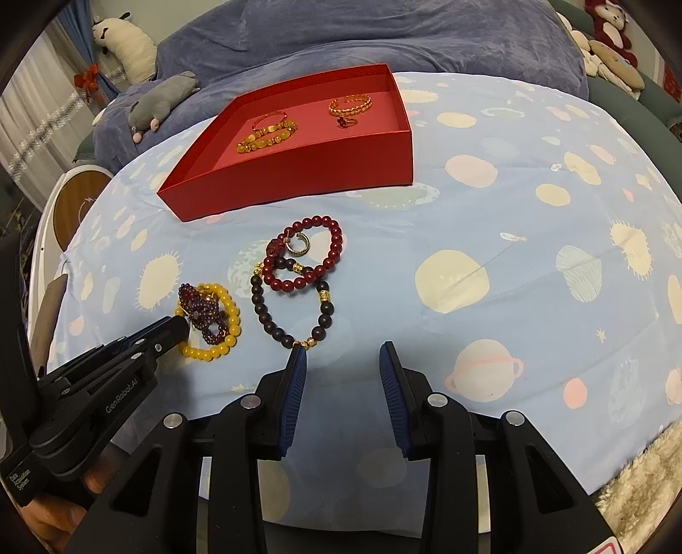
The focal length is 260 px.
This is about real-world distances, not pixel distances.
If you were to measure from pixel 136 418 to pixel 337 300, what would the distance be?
0.191m

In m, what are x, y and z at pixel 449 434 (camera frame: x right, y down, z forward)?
(0.030, 0.042, 0.062)

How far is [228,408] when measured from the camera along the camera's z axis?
0.234 feet

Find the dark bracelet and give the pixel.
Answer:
(264,315)

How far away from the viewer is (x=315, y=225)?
0.196 metres

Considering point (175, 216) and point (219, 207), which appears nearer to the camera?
point (219, 207)

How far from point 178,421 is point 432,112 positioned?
0.357 meters

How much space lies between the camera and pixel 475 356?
0.409 ft

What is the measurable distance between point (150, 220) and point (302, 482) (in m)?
0.339

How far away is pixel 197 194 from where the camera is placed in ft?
0.686

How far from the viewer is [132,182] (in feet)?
1.283

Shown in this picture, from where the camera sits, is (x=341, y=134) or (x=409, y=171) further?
(x=341, y=134)

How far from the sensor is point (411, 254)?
6.52 inches

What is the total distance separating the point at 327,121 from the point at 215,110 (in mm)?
786

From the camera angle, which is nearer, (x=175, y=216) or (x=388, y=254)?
(x=388, y=254)

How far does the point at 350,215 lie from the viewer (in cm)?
19.3

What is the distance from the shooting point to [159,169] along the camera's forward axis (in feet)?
1.196

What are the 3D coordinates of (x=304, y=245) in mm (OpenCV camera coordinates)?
(-27, -30, 190)
